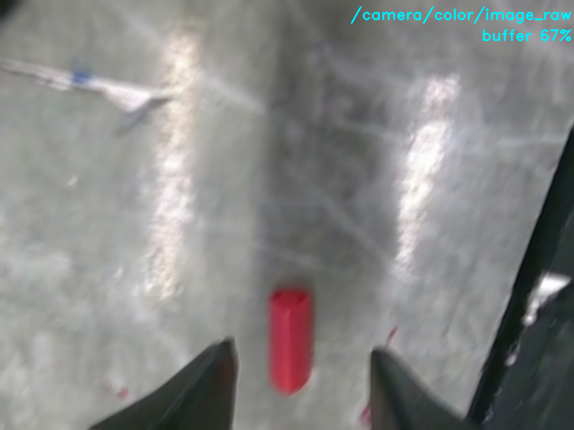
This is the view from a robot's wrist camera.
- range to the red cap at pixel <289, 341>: 7.2 inches
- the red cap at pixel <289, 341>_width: 0.5 inches
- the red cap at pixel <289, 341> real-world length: 1.3 inches
